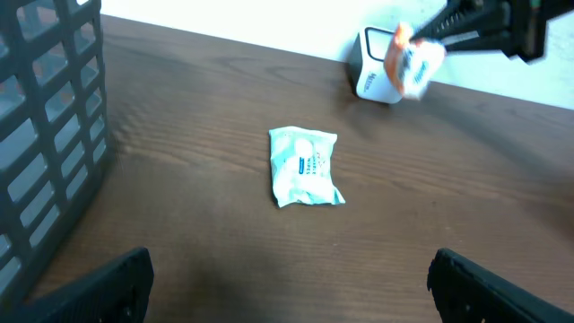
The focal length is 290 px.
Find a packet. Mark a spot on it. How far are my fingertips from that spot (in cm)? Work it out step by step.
Where the fingertips would meet: at (286, 265), depth ≈ 9.5 cm
Packet: at (301, 146), depth ≈ 31.8 cm
Forward = object depth - fingertip depth = 31.8 - 9.5 = 22.3 cm
Right of the fingertips ≈ 1.5 cm
Down from the fingertips ≈ -5.1 cm
Total distance = sqrt(forward^2 + right^2 + down^2) = sqrt(22.3^2 + 1.5^2 + (-5.1)^2) = 22.9 cm
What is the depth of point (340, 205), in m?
0.31
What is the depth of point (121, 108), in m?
0.34
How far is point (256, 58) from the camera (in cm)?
51.7
